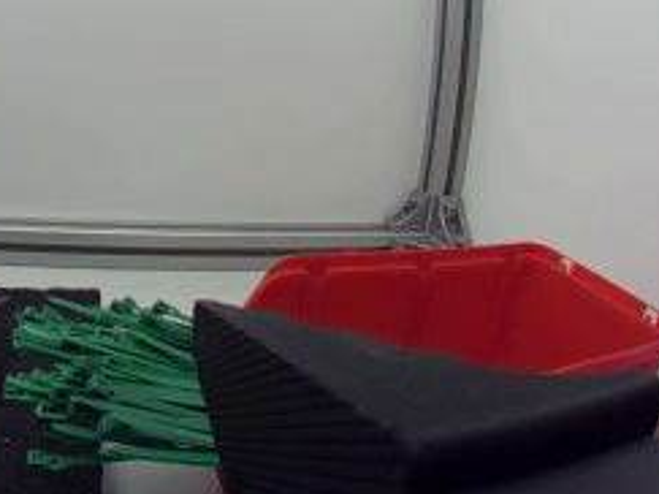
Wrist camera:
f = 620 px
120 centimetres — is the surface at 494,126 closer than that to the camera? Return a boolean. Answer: True
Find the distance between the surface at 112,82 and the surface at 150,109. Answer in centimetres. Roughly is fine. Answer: 5 centimetres
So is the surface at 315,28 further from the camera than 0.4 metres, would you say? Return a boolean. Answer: True
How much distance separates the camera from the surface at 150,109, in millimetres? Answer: 583 millimetres
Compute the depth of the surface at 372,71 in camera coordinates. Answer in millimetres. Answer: 653 millimetres
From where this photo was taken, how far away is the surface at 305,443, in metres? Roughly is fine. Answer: 0.08 metres
